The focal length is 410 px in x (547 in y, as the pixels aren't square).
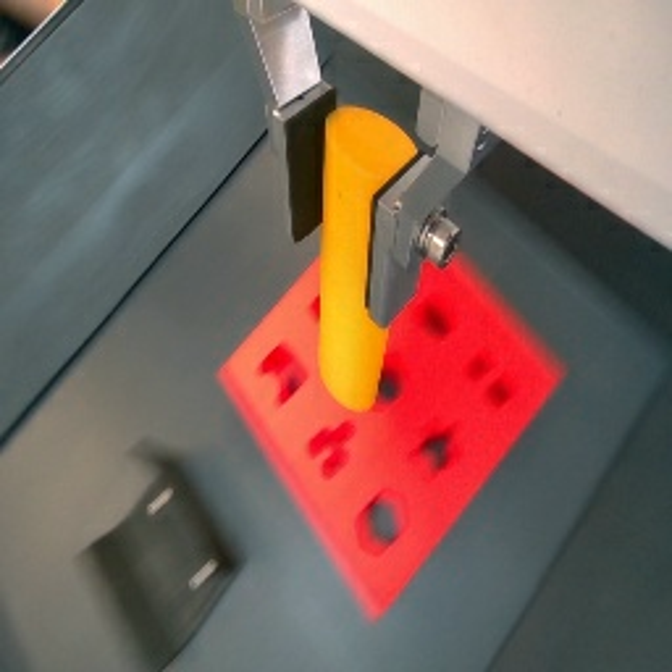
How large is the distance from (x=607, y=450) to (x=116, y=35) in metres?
0.620

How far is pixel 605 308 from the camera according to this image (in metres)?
0.426

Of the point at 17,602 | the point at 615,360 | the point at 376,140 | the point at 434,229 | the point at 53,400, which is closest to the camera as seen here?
the point at 434,229

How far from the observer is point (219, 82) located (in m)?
0.514

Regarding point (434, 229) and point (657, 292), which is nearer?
point (434, 229)

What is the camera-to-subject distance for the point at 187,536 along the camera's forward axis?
42.3 centimetres

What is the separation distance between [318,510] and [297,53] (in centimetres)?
30.7

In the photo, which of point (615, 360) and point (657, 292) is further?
point (615, 360)

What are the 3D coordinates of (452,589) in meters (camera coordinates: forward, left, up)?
(0.382, -0.117, -0.178)

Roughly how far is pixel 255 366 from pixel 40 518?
11.33 inches

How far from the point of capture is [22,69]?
438mm

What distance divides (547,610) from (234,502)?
0.303 metres

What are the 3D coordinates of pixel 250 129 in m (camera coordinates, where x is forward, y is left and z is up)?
(0.537, 0.102, 0.203)

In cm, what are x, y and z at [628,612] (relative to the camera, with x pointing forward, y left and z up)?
(31.4, -23.2, -16.1)

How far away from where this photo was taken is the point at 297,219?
0.143 metres

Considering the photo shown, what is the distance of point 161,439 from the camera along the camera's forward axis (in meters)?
0.461

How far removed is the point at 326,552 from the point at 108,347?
0.321 meters

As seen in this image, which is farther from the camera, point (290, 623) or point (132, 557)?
point (132, 557)

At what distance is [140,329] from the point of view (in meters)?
0.500

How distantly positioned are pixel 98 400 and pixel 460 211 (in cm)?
46.0

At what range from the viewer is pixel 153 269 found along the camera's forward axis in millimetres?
520

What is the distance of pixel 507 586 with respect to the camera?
0.376 metres

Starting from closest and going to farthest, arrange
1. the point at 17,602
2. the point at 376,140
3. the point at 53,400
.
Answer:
the point at 376,140
the point at 17,602
the point at 53,400
